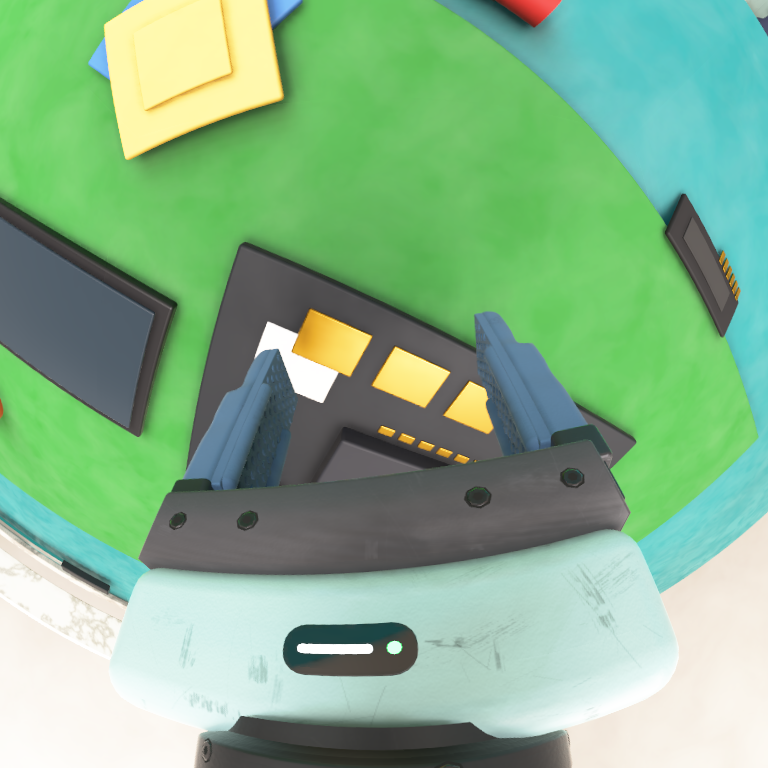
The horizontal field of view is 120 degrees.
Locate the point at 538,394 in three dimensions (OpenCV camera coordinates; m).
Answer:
(0.042, 0.003, 0.092)

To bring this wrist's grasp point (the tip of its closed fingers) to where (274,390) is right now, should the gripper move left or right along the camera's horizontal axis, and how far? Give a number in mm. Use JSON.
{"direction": "left", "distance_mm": 40}

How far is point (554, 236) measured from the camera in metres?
0.16

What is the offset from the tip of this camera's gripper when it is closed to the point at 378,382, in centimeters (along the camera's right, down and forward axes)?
(-0.1, 1.0, 4.5)

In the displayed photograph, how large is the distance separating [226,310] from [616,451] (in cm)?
28.2

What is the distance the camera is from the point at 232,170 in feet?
0.46

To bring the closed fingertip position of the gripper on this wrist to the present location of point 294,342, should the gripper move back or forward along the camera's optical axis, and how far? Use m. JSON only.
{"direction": "forward", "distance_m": 0.031}

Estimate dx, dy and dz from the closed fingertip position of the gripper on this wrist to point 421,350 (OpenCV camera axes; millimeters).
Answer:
(21, -7, 36)

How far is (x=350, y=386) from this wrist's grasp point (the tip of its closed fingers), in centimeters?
5.3

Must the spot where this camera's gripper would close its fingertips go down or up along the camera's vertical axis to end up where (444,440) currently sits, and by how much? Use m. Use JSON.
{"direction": "down", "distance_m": 0.046}

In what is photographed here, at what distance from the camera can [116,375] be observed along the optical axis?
19.2cm

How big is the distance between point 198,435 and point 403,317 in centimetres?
15.7

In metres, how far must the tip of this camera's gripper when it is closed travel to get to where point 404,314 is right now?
0.04

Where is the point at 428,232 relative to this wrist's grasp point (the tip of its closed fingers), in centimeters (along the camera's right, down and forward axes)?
(2.3, -6.1, 0.9)

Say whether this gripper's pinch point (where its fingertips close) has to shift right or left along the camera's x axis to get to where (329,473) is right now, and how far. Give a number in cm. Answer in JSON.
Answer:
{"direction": "left", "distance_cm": 3.2}

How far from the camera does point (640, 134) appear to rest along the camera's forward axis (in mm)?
130

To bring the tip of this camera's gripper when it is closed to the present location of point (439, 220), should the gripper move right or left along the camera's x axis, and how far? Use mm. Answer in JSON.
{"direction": "right", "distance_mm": 28}

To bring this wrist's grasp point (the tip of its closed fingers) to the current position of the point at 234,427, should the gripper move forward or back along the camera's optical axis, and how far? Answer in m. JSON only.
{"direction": "back", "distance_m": 0.046}

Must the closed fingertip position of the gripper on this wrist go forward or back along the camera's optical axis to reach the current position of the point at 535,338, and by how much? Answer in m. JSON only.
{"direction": "forward", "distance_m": 0.041}

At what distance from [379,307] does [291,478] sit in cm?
14.0
